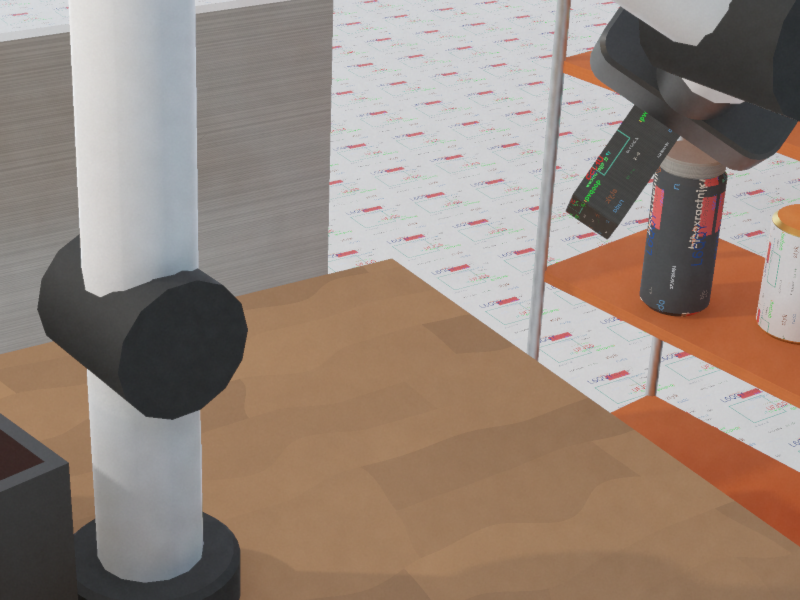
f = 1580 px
farther from camera: point 102,584 or point 501,271? Answer: point 501,271
hey which is further back, point 621,109 or point 608,305 Answer: point 621,109
Quick one: how much further out is point 668,378 than point 625,59, in m? Roughly is fine. Digits only. Answer: 1.7
